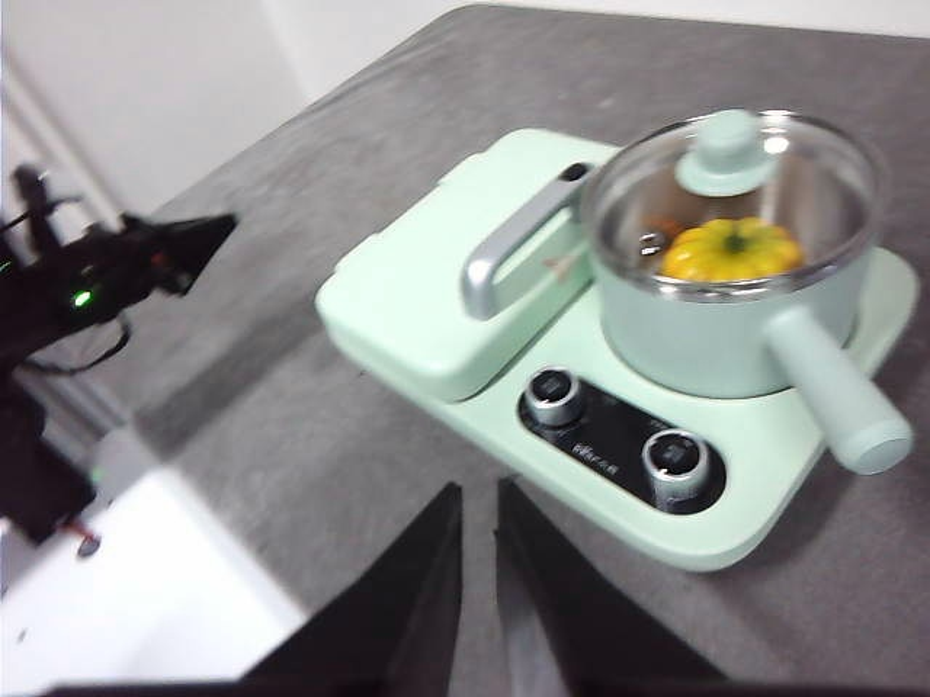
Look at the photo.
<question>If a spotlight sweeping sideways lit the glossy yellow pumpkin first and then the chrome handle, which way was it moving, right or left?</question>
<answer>Left</answer>
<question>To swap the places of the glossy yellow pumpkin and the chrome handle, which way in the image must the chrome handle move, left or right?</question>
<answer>Right</answer>
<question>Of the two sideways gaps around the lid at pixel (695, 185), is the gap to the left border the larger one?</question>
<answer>Yes</answer>
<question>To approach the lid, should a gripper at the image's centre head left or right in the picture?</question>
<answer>Right</answer>
